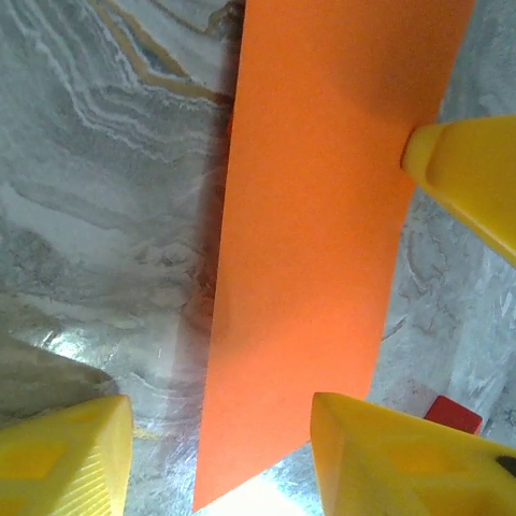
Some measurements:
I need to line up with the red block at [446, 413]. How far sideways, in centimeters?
Right: 16 cm
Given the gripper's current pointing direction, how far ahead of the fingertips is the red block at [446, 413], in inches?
Approximately 6 in
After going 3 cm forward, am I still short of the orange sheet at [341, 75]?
Yes
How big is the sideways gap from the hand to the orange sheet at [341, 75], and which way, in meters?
Right: 0.03 m
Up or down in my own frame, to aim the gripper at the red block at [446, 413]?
Down
